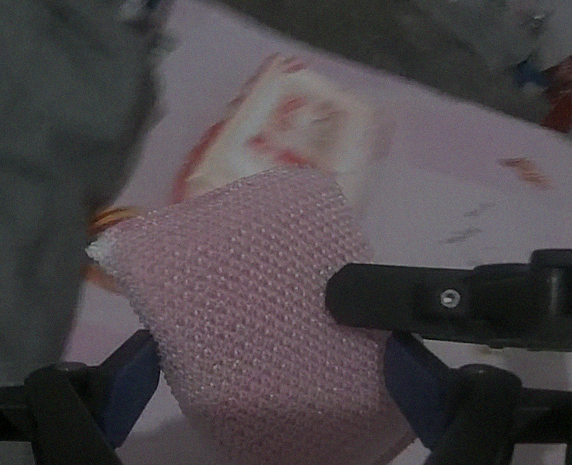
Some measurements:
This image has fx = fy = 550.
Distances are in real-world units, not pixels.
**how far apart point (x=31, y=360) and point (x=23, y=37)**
About 199 millimetres.

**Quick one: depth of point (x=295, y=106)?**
About 377 millimetres.

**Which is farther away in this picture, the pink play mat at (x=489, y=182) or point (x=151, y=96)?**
The pink play mat at (x=489, y=182).

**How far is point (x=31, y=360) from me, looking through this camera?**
About 239 millimetres.

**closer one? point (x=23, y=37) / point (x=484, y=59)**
Point (x=23, y=37).

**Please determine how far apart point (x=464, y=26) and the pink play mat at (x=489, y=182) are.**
About 1326 millimetres.

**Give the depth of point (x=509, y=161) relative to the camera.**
About 522 millimetres.

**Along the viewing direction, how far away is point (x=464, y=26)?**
About 1605 millimetres.

